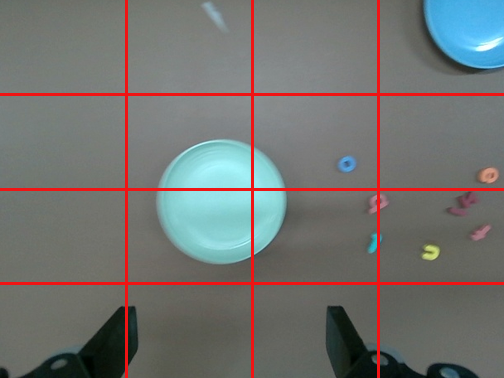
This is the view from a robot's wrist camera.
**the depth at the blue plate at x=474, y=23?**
48.9 centimeters

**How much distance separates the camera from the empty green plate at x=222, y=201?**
52.4 centimeters

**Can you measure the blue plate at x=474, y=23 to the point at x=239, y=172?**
42.6 centimeters

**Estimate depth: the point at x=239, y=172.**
51.6 centimeters

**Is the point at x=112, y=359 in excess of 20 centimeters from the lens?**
No

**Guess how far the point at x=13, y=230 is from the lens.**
53.7 centimeters

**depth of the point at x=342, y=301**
55.5 centimeters

